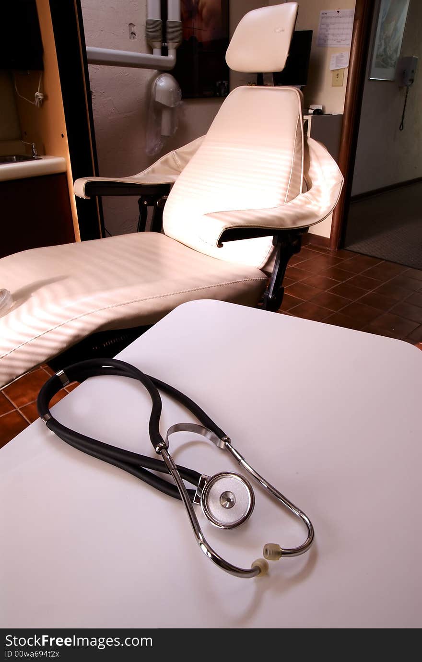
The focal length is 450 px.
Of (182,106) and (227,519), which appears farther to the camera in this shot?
(182,106)

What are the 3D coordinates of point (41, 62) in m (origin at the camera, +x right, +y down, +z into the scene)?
(-0.71, -1.13, 1.87)

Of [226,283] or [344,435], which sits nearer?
[344,435]

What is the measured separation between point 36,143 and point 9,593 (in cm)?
226

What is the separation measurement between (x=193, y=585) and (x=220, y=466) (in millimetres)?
134

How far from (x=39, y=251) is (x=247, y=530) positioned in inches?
45.5

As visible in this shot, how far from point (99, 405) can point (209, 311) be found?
0.30m

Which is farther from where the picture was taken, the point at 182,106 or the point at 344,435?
the point at 182,106

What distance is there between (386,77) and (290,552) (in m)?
4.61

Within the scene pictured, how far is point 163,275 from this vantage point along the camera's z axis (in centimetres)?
123

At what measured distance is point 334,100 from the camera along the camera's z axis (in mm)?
3018

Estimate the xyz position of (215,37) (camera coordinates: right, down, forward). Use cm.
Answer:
(3, -194, 294)

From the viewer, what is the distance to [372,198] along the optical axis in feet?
14.6

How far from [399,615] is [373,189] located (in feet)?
15.2

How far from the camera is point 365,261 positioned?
2.97 m

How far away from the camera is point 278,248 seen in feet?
3.92

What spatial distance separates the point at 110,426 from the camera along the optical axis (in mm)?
545

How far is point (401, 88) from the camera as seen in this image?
168 inches

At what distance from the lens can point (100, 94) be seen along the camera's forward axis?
2553 millimetres

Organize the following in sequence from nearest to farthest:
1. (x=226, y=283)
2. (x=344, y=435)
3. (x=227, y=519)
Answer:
(x=227, y=519), (x=344, y=435), (x=226, y=283)

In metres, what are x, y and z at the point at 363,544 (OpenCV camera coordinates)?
(0.14, 0.19, 0.40)

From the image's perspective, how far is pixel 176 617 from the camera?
0.35m

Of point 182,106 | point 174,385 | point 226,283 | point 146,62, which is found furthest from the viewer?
point 182,106
